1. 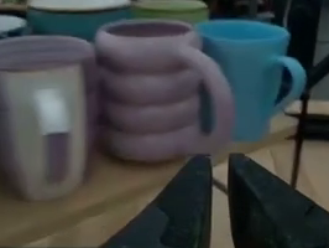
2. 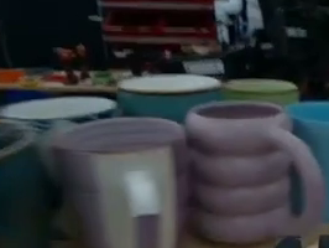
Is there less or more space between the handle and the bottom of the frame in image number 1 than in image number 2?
more
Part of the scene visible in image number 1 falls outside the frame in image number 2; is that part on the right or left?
right
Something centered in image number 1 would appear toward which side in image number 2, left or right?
right
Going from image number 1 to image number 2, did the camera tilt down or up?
up
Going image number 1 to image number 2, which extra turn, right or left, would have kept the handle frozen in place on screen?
right
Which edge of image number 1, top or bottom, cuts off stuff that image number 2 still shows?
top
